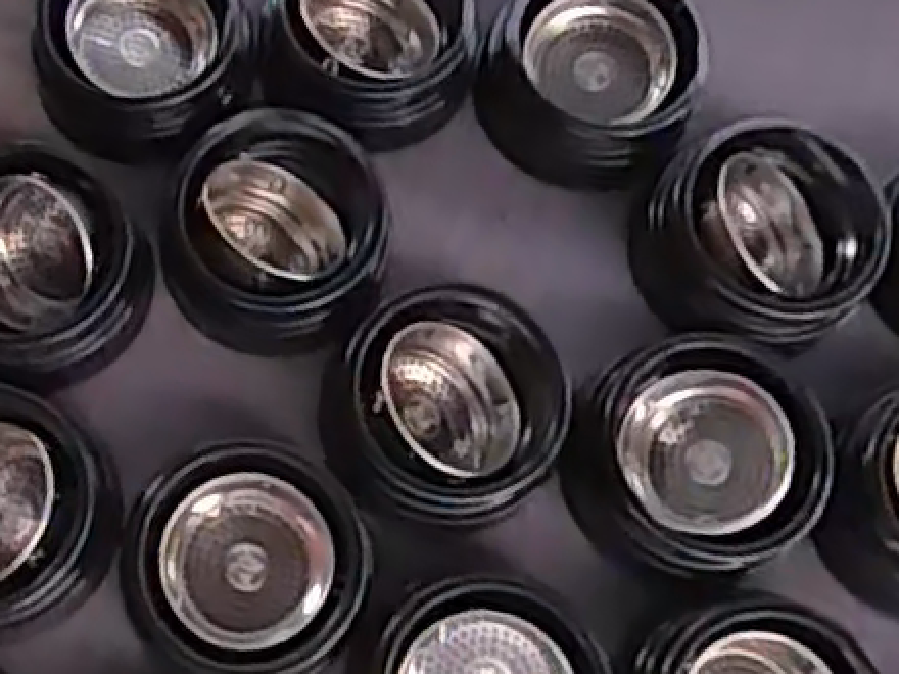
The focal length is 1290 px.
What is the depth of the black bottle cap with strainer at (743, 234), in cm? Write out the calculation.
Opposite edges: (628, 233), (890, 233)
Real span ≈ 7.5 cm
Span in pixels = 890 - 628 = 262 px
Depth = focal length · real span / span in pixels = 1290 · 7.5 / 262 = 36.9 cm
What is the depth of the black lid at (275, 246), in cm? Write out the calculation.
Opposite edges: (275, 108), (275, 354)
Real span ≈ 7.0 cm
Span in pixels = 354 - 108 = 246 px
Depth = focal length · real span / span in pixels = 1290 · 7.0 / 246 = 36.7 cm
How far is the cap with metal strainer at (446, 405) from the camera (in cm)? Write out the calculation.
Opposite edges: (321, 405), (570, 405)
Real span ≈ 6.8 cm
Span in pixels = 570 - 321 = 249 px
Depth = focal length · real span / span in pixels = 1290 · 6.8 / 249 = 35.2 cm
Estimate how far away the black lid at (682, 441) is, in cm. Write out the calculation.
Opposite edges: (563, 455), (834, 455)
Real span ≈ 7.3 cm
Span in pixels = 834 - 563 = 271 px
Depth = focal length · real span / span in pixels = 1290 · 7.3 / 271 = 34.7 cm
